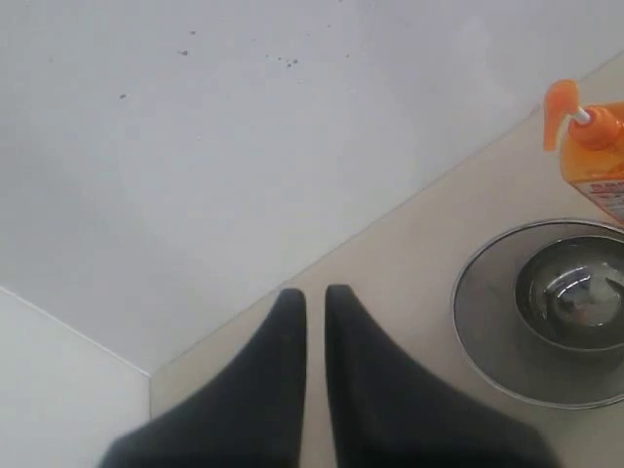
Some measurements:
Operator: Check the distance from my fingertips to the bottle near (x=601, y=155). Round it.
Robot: 41 centimetres
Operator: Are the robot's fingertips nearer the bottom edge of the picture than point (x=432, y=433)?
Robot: no
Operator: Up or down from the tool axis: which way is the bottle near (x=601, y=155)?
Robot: down
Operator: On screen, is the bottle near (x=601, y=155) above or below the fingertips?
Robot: above
